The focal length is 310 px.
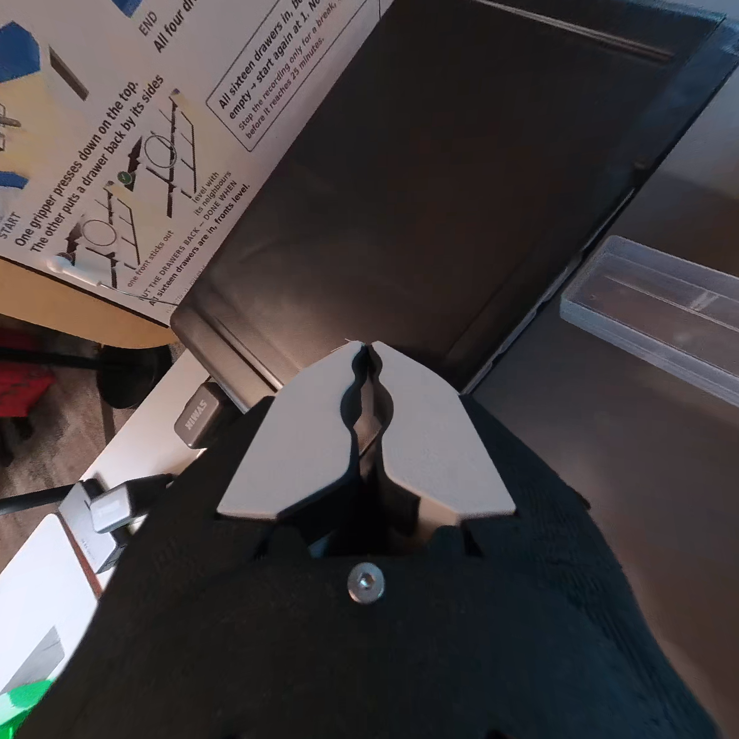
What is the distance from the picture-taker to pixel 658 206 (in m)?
0.303

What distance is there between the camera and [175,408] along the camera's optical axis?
45.5cm

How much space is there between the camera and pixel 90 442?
1.495 m

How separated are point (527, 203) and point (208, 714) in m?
0.171

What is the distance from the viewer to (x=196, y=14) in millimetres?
160

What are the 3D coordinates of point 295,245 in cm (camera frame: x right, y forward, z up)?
(-4.0, 16.7, 6.7)

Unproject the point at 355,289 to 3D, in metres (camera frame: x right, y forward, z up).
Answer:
(-0.007, 0.153, 0.039)

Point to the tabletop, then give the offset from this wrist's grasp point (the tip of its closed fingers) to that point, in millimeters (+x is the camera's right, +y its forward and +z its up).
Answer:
(132, 448), offset (-359, 326, -129)

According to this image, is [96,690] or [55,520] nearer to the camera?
[96,690]

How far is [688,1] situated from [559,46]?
1.255ft

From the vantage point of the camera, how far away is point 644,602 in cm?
26.9

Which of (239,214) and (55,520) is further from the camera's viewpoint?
(55,520)

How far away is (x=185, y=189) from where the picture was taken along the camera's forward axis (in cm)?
20.4

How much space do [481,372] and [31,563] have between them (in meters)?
0.752

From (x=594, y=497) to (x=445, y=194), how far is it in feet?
0.994

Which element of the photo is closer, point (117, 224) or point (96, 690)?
point (96, 690)

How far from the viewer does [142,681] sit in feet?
0.132

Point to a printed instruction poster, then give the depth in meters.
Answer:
(120, 140), 0.173 meters

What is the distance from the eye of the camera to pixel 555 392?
1.018 feet
